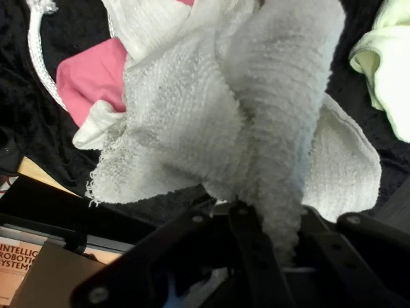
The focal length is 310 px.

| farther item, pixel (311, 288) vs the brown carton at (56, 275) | the brown carton at (56, 275) |
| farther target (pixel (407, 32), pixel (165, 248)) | pixel (407, 32) |
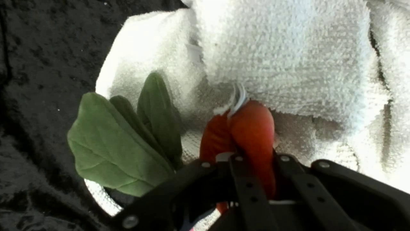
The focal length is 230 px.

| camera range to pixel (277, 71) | 12.7 centimeters |
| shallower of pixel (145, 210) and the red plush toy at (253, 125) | pixel (145, 210) |
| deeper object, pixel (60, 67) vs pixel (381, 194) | pixel (60, 67) |
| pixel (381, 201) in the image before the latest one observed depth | 54.0 centimeters |
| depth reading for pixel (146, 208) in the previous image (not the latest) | 48.3 centimeters |
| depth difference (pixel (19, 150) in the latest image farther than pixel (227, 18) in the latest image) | 10.6 centimeters |
